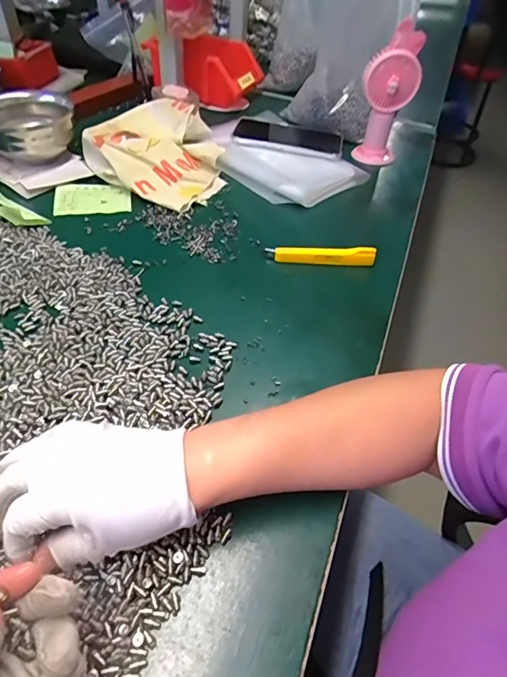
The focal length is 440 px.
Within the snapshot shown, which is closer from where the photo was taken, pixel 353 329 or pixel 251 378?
pixel 251 378

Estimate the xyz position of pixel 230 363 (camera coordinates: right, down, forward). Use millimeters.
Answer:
(-21, 23, 400)

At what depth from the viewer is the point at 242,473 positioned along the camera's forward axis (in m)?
0.282

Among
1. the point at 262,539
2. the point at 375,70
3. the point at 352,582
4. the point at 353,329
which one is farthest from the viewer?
the point at 375,70

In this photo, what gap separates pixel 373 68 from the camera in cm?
63.2

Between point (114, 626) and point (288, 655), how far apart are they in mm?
105

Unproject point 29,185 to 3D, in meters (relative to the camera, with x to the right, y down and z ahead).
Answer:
(-0.296, -0.201, 0.578)

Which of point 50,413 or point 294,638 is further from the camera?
point 50,413

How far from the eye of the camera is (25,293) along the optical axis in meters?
0.443

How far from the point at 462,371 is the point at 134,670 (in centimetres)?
29.4

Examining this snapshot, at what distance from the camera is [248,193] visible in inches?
22.99

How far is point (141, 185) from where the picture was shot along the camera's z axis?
0.573 meters

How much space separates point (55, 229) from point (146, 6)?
495 millimetres

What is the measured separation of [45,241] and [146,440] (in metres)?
0.320

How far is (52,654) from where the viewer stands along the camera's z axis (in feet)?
0.666

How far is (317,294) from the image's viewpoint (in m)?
0.467

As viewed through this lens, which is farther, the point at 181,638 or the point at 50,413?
the point at 50,413

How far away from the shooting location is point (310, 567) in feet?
0.954

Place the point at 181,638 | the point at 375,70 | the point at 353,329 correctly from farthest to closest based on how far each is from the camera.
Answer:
the point at 375,70, the point at 353,329, the point at 181,638

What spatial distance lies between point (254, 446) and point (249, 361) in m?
0.126

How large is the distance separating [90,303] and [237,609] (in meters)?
0.304

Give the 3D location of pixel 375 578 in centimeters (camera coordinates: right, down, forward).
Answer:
(12.7, 24.9, 45.5)

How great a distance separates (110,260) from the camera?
0.490 m
